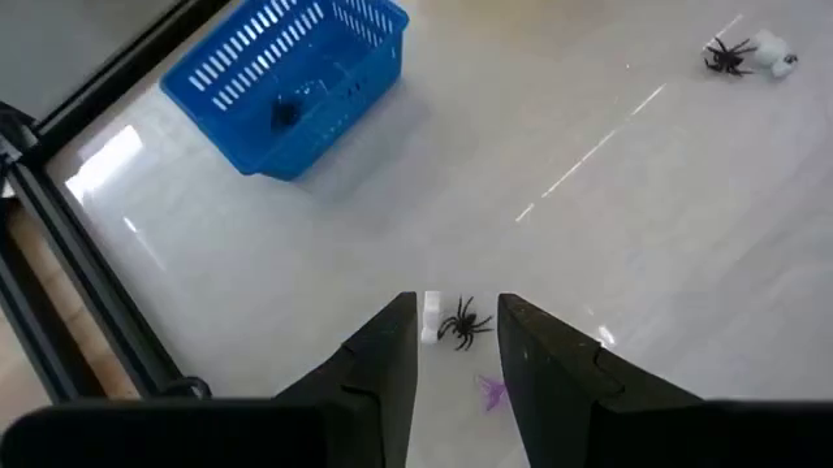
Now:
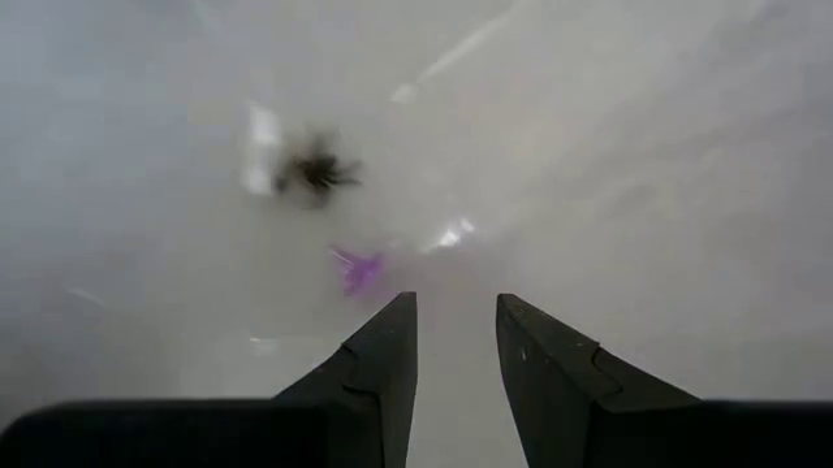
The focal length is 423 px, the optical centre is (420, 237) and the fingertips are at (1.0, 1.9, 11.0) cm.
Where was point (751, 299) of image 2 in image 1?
out of view
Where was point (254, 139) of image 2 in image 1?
[425, 310]
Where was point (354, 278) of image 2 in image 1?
[492, 397]
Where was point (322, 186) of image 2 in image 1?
[467, 334]
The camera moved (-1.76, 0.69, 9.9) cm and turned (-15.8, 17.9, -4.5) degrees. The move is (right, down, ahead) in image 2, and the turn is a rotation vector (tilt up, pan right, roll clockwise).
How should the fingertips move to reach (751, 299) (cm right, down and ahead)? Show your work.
In image 1: out of view, so can't triangulate
Depth by eye ~ 21.6 cm
Right of the camera ~ 17.2 cm
Down from the camera ~ 3.2 cm
Offset = (right, down, depth) - fingertips = (17.2, 3.2, 21.6) - (1.0, 1.9, 11.0) = (16.2, 1.3, 10.6) cm
Between the fingers? no
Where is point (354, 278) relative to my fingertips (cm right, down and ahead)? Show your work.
In image 1: (492, 397)
Lens distortion: small
Corrected for the turn = (492, 397) rotated by (15.8, -17.9, 4.5) degrees = (350, 272)
Disparity in y = 272 - 278 = -6 px, too small to triangulate
Depth by eye ~ 18.6 cm
Right of the camera = (x - centre x) * depth / focal length = (354 - 420) * 18.6 / 423 = -2.9 cm
Down from the camera = (y - centre y) * depth / focal length = (278 - 237) * 18.6 / 423 = 1.8 cm
Offset = (right, down, depth) - fingertips = (-2.9, 1.8, 18.6) - (1.0, 1.9, 11.0) = (-3.9, -0.1, 7.6) cm
Between the fingers? no
